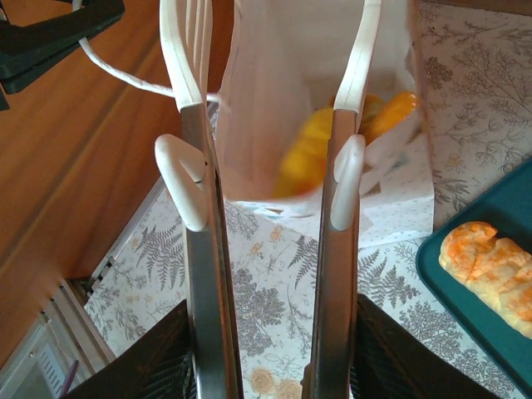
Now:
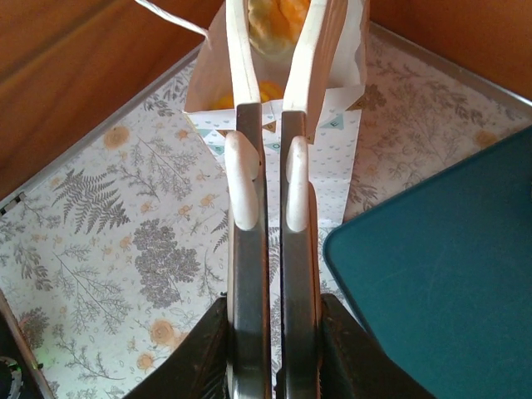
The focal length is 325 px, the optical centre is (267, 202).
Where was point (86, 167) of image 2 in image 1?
[156, 223]
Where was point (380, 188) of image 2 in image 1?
[470, 179]
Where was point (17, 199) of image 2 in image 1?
[109, 264]
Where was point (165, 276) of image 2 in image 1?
[252, 321]
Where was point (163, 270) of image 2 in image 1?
[249, 315]
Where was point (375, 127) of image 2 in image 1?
[445, 108]
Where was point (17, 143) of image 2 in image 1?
[96, 215]
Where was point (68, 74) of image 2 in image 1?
[122, 141]
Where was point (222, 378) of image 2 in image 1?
on the gripper
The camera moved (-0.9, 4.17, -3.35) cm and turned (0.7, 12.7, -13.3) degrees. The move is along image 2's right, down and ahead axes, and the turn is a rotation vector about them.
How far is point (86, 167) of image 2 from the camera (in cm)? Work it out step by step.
Match in image 1: (156, 223)
Lens distortion: small
Without the rotation = (156, 223) rotated by (-0.7, -12.7, 13.3) degrees = (65, 192)
Disparity in y = 192 - 167 = 25 px
Pixels from centre = 192 - 202 = -10 px
Depth = (focal length * move down - pixels from centre * move ahead) / disparity = (325 * 4.17 - (-10) * (-3.35)) / 25 = (1355.25 - 33.5) / 25 = 1321.75 / 25 = 52.9 cm
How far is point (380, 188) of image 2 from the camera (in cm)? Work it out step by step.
Match in image 1: (470, 179)
Lens distortion: small
Without the rotation = (470, 179) rotated by (-0.7, -12.7, 13.3) degrees = (381, 220)
Disparity in y = 220 - 188 = 32 px
Pixels from centre = 220 - 202 = 18 px
Depth = (focal length * move down - pixels from centre * move ahead) / disparity = (325 * 4.17 - 18 * (-3.35)) / 32 = (1355.25 - (-60.3)) / 32 = 1415.55 / 32 = 44.2 cm
